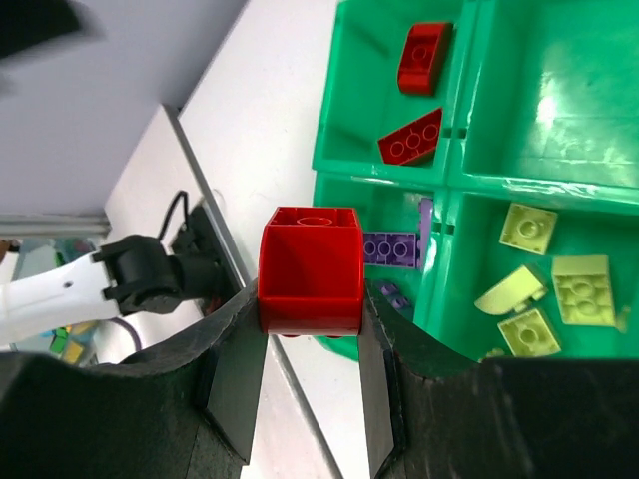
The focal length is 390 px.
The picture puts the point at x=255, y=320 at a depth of 11.6 cm.
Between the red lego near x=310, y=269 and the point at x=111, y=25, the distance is 54.7 cm.
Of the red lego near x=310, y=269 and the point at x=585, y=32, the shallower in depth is the red lego near x=310, y=269.
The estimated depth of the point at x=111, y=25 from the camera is 50.1 cm.
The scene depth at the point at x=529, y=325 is 28.8 cm.
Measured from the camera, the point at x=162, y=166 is 63.5 cm away.
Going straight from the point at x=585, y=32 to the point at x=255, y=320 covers 31.3 cm.
